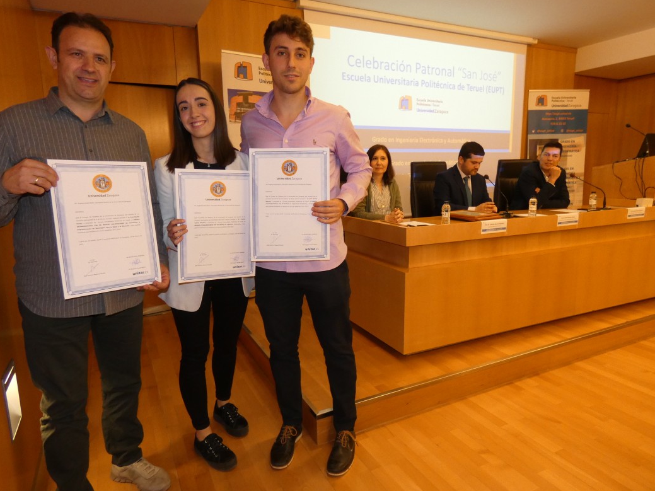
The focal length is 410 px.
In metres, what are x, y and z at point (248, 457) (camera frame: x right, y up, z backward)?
(-0.35, -0.94, -1.79)

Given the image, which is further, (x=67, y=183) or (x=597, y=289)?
(x=597, y=289)

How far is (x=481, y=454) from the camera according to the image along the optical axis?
1783 millimetres

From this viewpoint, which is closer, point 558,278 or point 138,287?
point 138,287

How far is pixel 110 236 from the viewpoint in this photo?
3.91 feet

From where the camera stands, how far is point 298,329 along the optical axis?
1659 mm

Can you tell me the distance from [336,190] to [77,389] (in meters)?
1.10

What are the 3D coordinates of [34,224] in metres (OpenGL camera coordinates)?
(-0.84, 0.06, -1.17)

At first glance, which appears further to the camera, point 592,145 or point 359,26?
point 592,145

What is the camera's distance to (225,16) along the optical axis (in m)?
3.89

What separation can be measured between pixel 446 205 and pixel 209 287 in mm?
1485

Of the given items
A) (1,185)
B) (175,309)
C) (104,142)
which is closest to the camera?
(1,185)

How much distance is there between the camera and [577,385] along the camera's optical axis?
2360 mm

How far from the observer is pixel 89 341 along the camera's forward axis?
10.6ft

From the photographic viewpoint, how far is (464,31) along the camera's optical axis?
4.97 meters

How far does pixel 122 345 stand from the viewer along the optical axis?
1401 mm

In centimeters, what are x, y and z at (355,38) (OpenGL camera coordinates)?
(31, 228, -448)

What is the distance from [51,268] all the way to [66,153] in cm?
34

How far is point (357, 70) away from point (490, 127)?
2078mm

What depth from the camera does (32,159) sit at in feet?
3.52

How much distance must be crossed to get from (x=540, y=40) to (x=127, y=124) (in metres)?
6.04

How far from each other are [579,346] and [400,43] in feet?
12.3

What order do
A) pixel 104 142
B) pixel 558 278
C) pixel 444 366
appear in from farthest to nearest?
pixel 558 278 > pixel 444 366 > pixel 104 142
